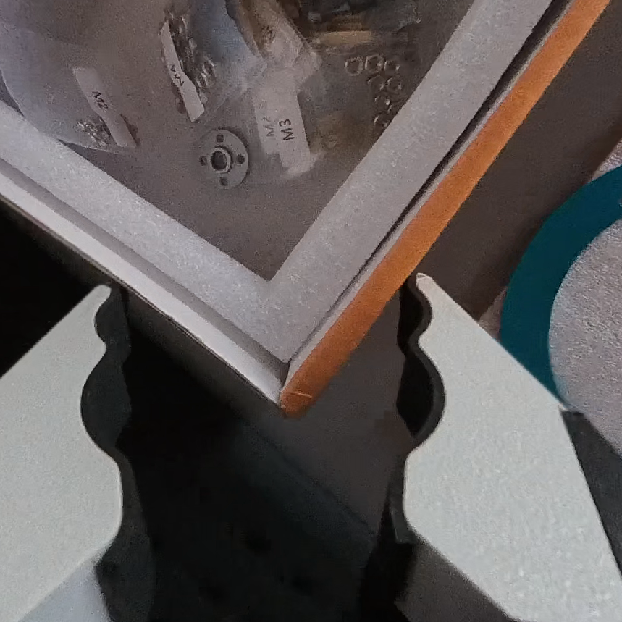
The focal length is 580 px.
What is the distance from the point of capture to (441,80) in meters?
0.14

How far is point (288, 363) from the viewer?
136 mm

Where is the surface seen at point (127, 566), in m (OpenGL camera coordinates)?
(-0.023, -0.032, -0.070)

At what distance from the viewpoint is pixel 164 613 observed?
7.77 inches

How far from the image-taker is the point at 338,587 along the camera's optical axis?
193 millimetres

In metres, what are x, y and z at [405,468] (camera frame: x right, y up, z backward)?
(0.012, -0.022, -0.081)

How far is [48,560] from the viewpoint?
2.59 inches

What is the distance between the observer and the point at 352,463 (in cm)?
21.0

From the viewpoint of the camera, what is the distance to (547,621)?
0.06 meters

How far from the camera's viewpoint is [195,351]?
0.687 feet

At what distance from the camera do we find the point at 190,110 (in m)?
0.20

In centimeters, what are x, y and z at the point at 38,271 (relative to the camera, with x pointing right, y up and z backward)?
(-9.8, 1.4, -20.0)
